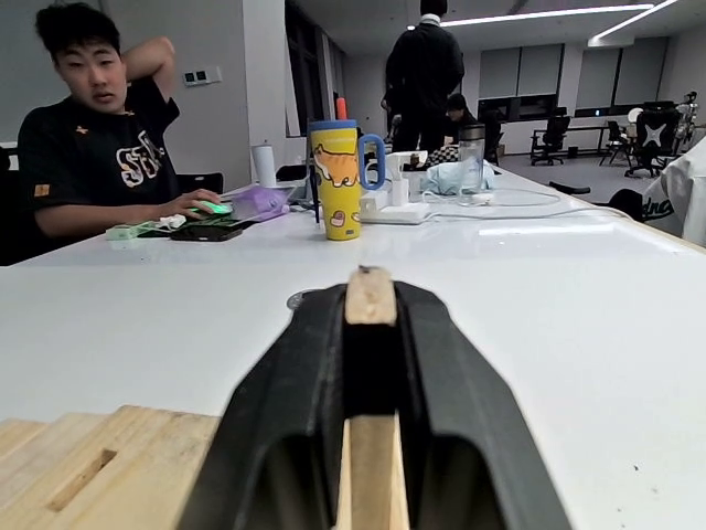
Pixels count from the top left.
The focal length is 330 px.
<question>how far apart point (56,191) and the thin wooden bar seen at (374,464)</question>
<answer>approximately 112 centimetres</answer>
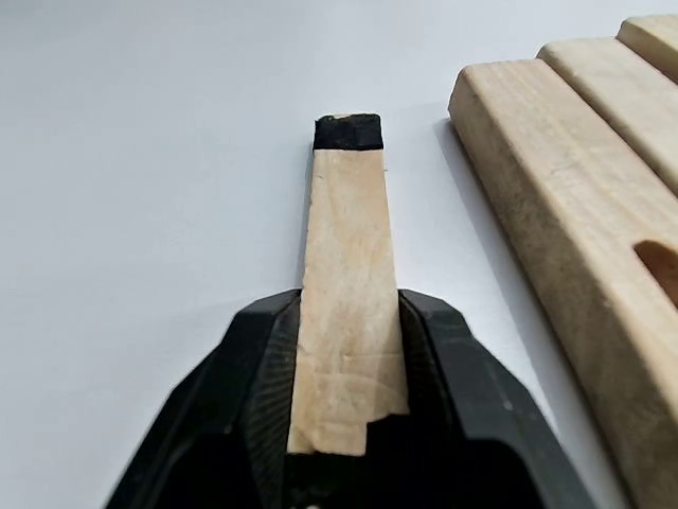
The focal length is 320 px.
<question>how far apart point (580,277) and the crossbar seen at (350,256)</question>
<answer>approximately 6 centimetres</answer>
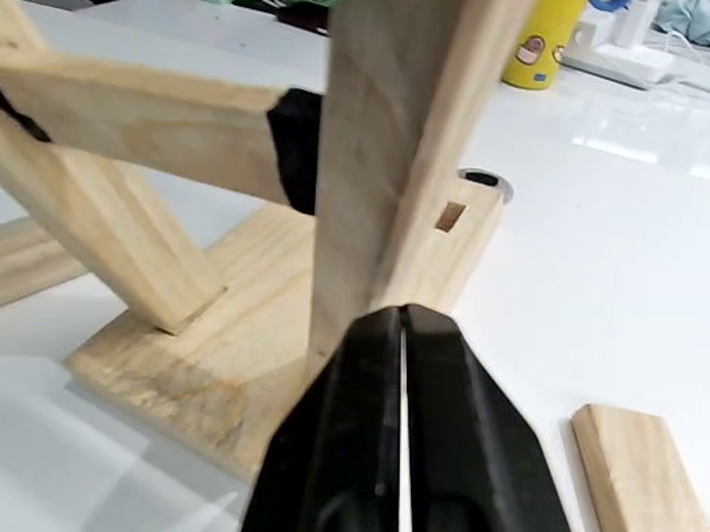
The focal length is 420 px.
<question>how far apart point (516,13) and point (57,525)</question>
<answer>approximately 22 centimetres</answer>
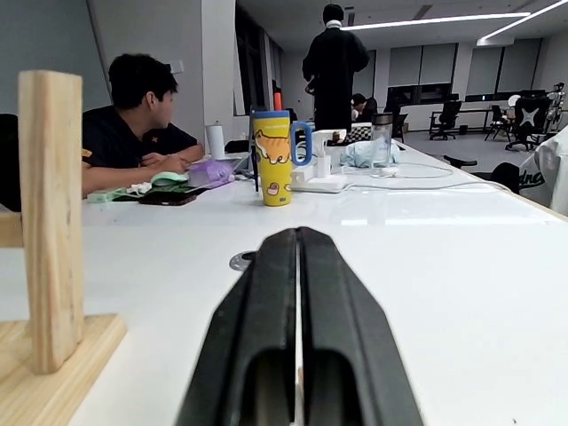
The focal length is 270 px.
<question>how far apart the yellow mug seen at (272,158) and point (103,326)</question>
<answer>approximately 44 centimetres</answer>
